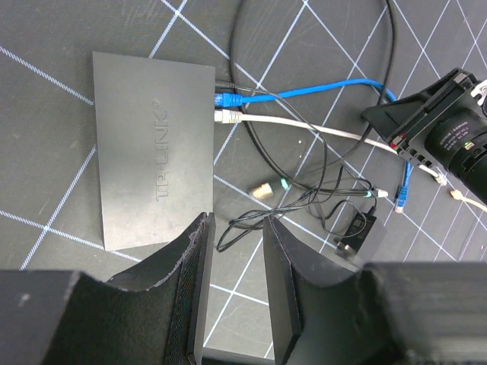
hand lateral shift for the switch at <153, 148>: Left by 7.2 cm.
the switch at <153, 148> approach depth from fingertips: 10.2 cm.
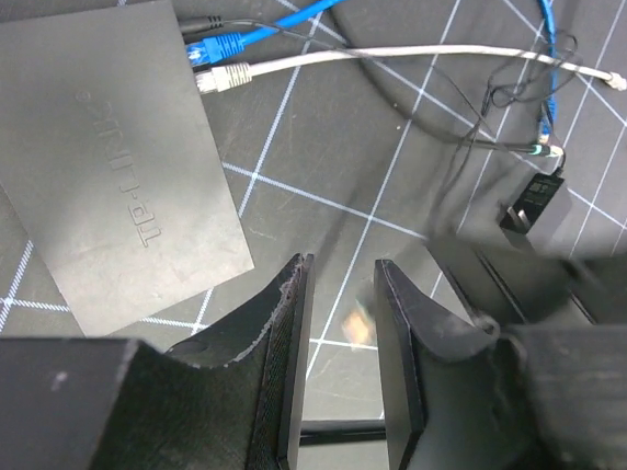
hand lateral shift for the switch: Left by 11.3 cm.
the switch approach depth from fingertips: 8.0 cm.
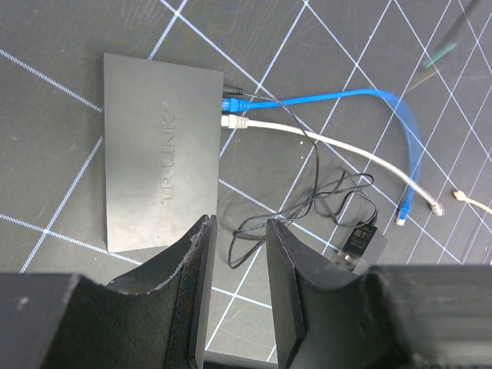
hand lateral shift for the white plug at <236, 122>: Left by 0.6 cm.
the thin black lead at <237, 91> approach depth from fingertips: 17.5 cm.
